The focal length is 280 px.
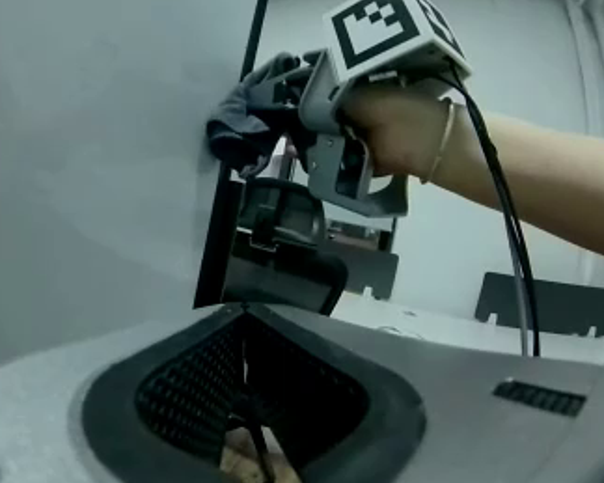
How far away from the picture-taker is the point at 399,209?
0.220 metres

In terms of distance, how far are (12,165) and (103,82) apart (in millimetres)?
78

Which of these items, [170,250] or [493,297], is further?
[493,297]

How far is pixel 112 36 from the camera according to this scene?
122 millimetres

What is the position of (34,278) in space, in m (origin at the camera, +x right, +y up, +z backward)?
(-0.156, -0.032, -0.126)

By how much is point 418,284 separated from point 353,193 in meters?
1.488

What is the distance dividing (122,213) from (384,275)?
4.719ft

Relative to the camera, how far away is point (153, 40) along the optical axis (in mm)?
153

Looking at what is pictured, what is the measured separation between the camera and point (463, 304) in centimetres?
147.7

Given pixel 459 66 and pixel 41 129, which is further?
pixel 459 66

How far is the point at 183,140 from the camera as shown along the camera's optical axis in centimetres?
22.0

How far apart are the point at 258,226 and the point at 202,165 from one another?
61.0 cm

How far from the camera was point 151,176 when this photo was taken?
0.197 metres

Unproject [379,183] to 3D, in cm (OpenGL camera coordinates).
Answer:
(6.1, 4.3, -21.6)

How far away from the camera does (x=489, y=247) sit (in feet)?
4.684

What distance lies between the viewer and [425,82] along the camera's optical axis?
0.177m

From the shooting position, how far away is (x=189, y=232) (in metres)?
0.264

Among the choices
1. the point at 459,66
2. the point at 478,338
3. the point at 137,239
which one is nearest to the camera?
the point at 459,66

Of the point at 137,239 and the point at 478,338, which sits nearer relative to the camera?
the point at 137,239

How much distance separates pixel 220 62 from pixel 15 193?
0.734 ft

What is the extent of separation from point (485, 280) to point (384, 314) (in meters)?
0.584

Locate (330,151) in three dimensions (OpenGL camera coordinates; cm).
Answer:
(2.2, 6.4, -19.8)

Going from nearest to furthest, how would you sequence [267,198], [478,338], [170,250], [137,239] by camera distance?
[137,239] < [170,250] < [267,198] < [478,338]
